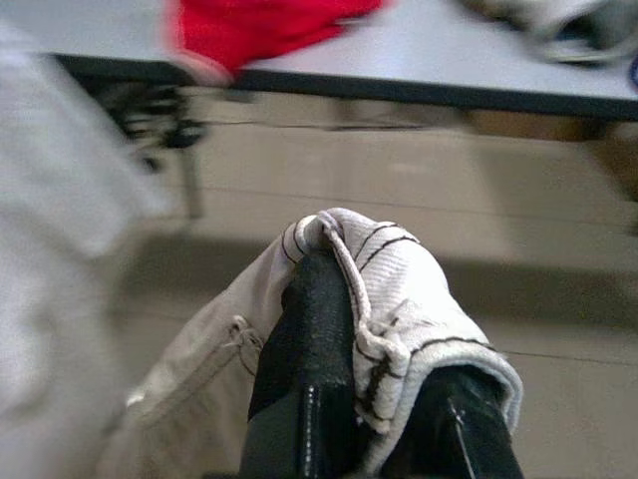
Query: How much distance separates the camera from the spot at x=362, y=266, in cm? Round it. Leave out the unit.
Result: 8
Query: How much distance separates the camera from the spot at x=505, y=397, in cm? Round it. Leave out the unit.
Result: 6
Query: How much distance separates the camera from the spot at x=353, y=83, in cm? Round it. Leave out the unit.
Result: 35
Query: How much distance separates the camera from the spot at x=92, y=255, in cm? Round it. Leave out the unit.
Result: 40
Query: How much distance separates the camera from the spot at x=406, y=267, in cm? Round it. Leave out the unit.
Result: 7
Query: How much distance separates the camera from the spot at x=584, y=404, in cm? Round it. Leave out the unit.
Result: 85
